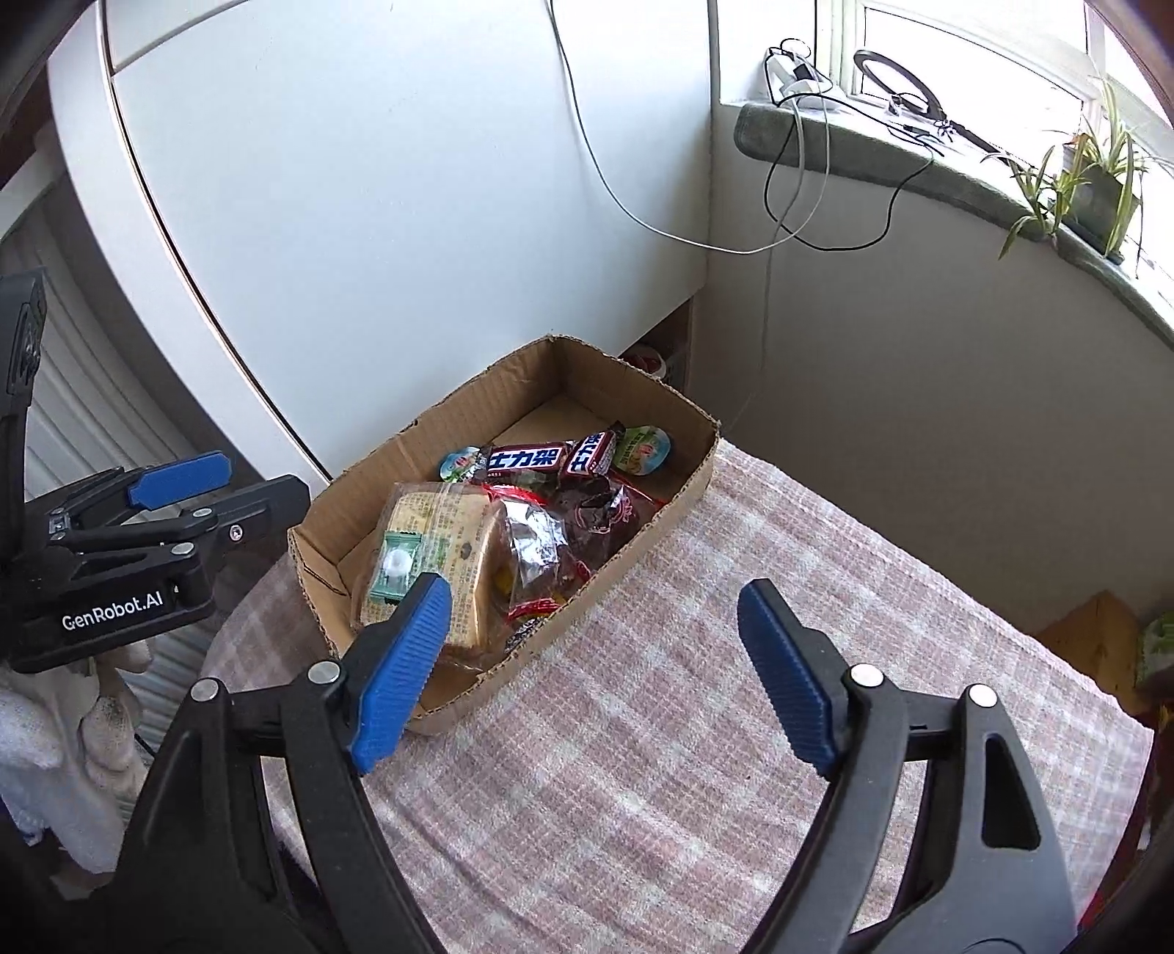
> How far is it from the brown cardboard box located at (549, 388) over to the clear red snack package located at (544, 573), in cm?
18.0 cm.
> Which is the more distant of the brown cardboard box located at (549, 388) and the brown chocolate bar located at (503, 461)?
The brown cardboard box.
